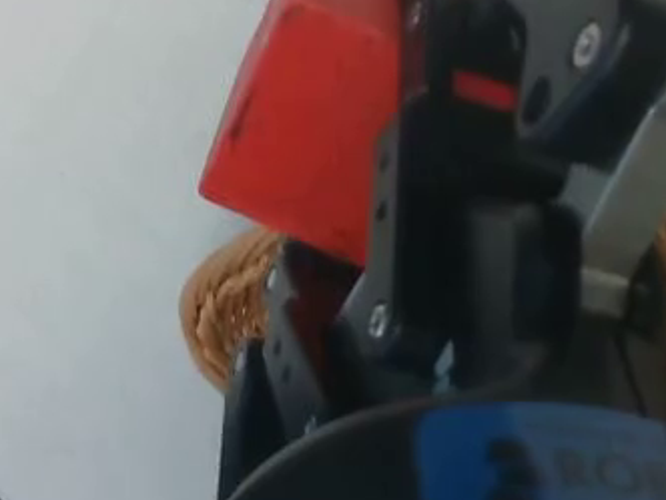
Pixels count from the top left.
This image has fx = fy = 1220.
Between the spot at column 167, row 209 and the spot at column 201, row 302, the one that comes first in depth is the spot at column 201, row 302.
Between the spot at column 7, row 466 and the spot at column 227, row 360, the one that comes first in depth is the spot at column 227, row 360.
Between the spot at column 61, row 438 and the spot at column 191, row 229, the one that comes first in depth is the spot at column 191, row 229.
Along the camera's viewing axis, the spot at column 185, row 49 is 41.6 cm out.
